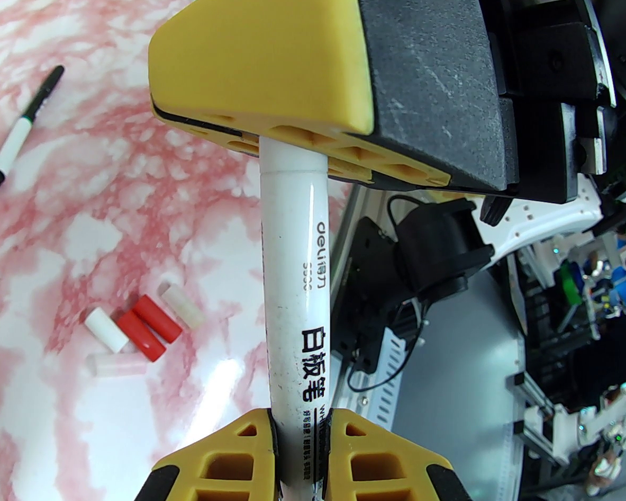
- the white cap at x=106, y=330 observed depth: 20.0cm.
- farther object (pixel x=566, y=301 | the white pen at x=295, y=294): Pixel x=566, y=301.
- far object pixel x=463, y=393 vs pixel x=174, y=235: Pixel x=463, y=393.
- pixel x=374, y=260 z distance from camera: 37.7cm.
